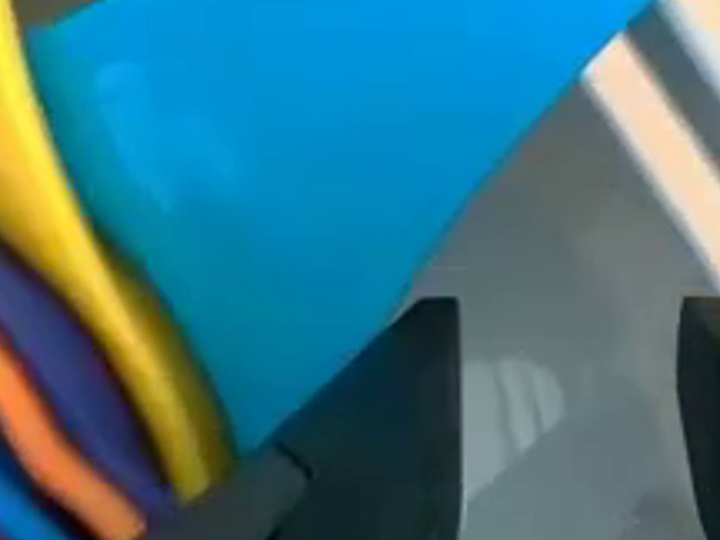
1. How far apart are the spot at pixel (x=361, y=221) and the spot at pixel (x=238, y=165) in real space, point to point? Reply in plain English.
Between the spot at pixel (x=361, y=221) and the spot at pixel (x=238, y=165), the distance is 1.2 cm.
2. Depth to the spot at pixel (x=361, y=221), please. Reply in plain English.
From where the picture was taken, the spot at pixel (x=361, y=221) is about 9.3 cm away.
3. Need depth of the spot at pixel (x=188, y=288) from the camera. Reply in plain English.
Looking through the camera, the spot at pixel (x=188, y=288) is about 9.4 cm away.
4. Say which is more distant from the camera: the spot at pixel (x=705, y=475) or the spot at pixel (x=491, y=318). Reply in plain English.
In this photo, of the spot at pixel (x=705, y=475) and the spot at pixel (x=491, y=318), the more distant one is the spot at pixel (x=491, y=318).
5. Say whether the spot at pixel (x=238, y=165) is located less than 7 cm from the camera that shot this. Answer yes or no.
No
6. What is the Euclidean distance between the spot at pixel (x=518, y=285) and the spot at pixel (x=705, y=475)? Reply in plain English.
From the spot at pixel (x=518, y=285) to the spot at pixel (x=705, y=475) it is 9.5 cm.
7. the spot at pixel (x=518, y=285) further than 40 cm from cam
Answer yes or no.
No
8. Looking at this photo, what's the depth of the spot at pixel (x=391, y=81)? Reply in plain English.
In this image, the depth of the spot at pixel (x=391, y=81) is roughly 9.2 cm.
